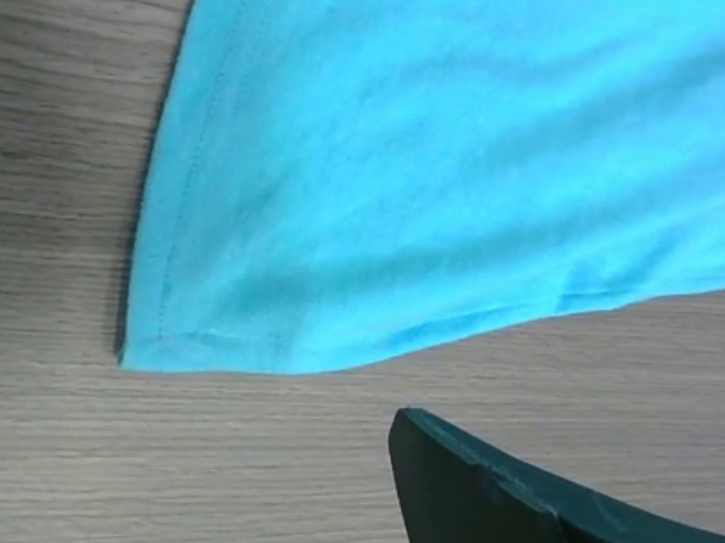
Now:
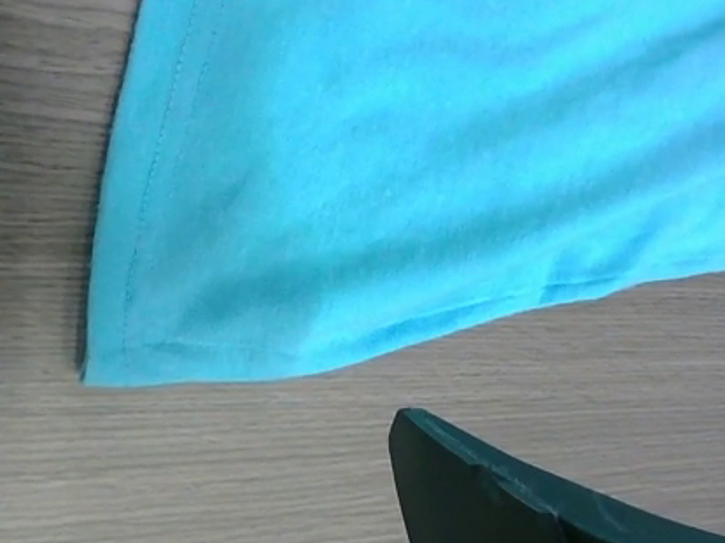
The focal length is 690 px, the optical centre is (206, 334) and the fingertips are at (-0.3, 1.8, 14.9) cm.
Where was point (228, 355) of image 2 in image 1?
[256, 348]
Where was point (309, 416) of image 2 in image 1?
[328, 409]
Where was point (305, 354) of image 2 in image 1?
[328, 351]
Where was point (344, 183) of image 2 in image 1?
[375, 191]
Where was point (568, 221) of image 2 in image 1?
[587, 235]
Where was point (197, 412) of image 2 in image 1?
[223, 400]
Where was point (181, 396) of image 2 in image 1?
[209, 384]
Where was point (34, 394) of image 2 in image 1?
[73, 375]
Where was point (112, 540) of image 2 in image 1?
[139, 517]
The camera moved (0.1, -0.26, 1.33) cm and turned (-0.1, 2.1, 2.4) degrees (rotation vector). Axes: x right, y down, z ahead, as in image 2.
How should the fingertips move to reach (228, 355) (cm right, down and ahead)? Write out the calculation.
Same point in image 1: (256, 348)
Lens distortion: small
Without the rotation = (256, 348) rotated by (0.1, -2.1, -2.4) degrees = (231, 345)
Parallax in y = 345 − 355 = -10 px
Pixels from centre = 345 − 334 = 11 px
Depth = (focal length × move down − pixels from centre × move ahead) ÷ parallax = (690 × (-0.26) − 11 × 1.33) ÷ (-10) = (-179.4 − 14.63) ÷ (-10) = -194.03 ÷ (-10) = 19.4 cm
Right of the camera = (x − centre x) × depth ÷ focal length = (228 − 206) × 19.4 ÷ 690 = 0.6 cm
Down from the camera = (y − centre y) × depth ÷ focal length = (355 − 334) × 19.4 ÷ 690 = 0.6 cm
From the fingertips = (right, down, depth) − fingertips = (0.6, 0.6, 19.4) − (-0.3, 1.8, 14.9) = (0.9, -1.2, 4.5) cm
Is that point where the fingertips would close? no
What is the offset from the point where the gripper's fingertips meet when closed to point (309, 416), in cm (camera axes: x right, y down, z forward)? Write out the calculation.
Same point in image 1: (328, 409)
Lens distortion: small
Without the rotation = (328, 409) rotated by (0.1, -2.1, -2.4) degrees = (305, 403)
Parallax in y = 403 − 416 = -13 px
Pixels from centre = 403 − 334 = 69 px
Depth = (focal length × move down − pixels from centre × move ahead) ÷ parallax = (690 × (-0.26) − 69 × 1.33) ÷ (-13) = (-179.4 − 91.77) ÷ (-13) = -271.17 ÷ (-13) = 20.9 cm
Right of the camera = (x − centre x) × depth ÷ focal length = (309 − 206) × 20.9 ÷ 690 = 3.1 cm
Down from the camera = (y − centre y) × depth ÷ focal length = (416 − 334) × 20.9 ÷ 690 = 2.5 cm
From the fingertips = (right, down, depth) − fingertips = (3.1, 2.5, 20.9) − (-0.3, 1.8, 14.9) = (3.4, 0.7, 6.0) cm
Is that point where the fingertips would close? no
